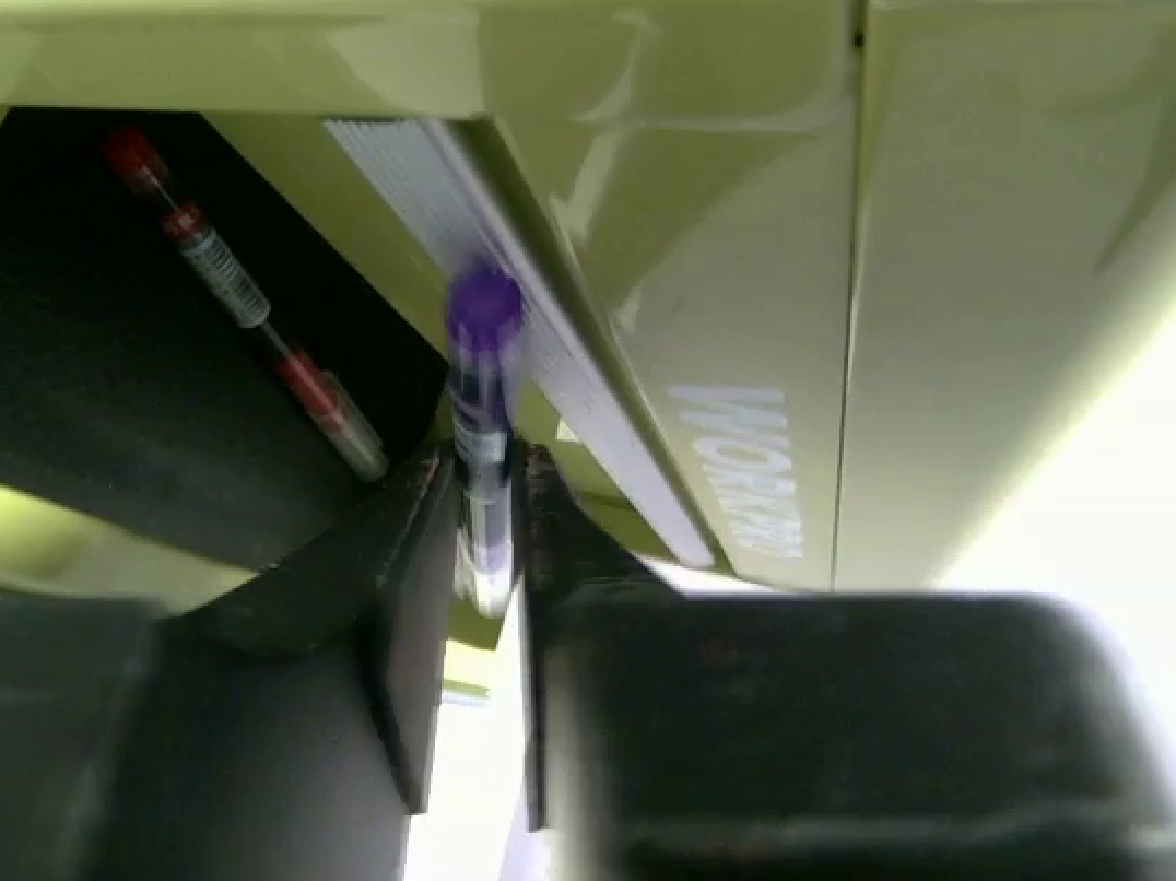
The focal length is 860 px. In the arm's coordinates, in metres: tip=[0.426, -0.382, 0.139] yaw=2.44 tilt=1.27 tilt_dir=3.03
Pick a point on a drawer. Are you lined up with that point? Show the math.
Drawer: at (57, 420)
Spot straight below the gripper: (85, 396)
Error right in the picture ≈ -0.007 m
Error up in the picture ≈ -0.004 m
Picture right, in the arm's axes = (cos(yaw), sin(yaw)) = (cos(2.44), sin(2.44)) = (-0.764, 0.645)
Picture up, in the arm's axes = (-sin(yaw), cos(yaw)) = (-0.645, -0.764)
Move = error right * picture right + error up * picture up = -0.007 * (-0.764, 0.645) + (-0.004) * (-0.645, -0.764) = (0.008, -0.001) m
Target = tip + move = (0.426, -0.382) + (0.008, -0.001) = (0.434, -0.383) m
Distance to move = sqrt(0.008^2 + (-0.001)^2) = 0.008 m
Lined up (within 0.02 m)? 0.008 < 0.02, so yes
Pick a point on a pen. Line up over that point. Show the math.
Pen: at (484, 300)
Spot straight below the gripper: (85, 396)
Error right in the picture ≈ -0.031 m (as if seen from straight overhead; perspective puts the point's pixel right of the landing spot)
Error up in the picture ≈ 0.037 m
Picture right, in the arm's axes = (cos(yaw), sin(yaw)) = (cos(2.44), sin(2.44)) = (-0.764, 0.645)
Picture up, in the arm's axes = (-sin(yaw), cos(yaw)) = (-0.645, -0.764)
Move = error right * picture right + error up * picture up = -0.031 * (-0.764, 0.645) + 0.037 * (-0.645, -0.764) = (0.000, -0.048) m
Target = tip + move = (0.426, -0.382) + (0.000, -0.048) = (0.426, -0.430) m
Distance to move = sqrt(0.000^2 + (-0.048)^2) = 0.048 m
Lined up to begin with (within 0.02 m)? 0.048 >= 0.02, so no
